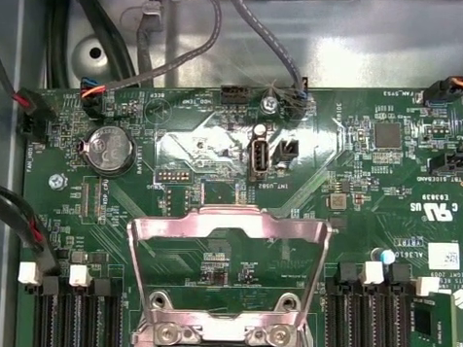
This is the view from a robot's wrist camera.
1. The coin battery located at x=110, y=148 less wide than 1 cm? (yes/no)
No
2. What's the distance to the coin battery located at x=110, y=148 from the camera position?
It's about 16.8 cm away.
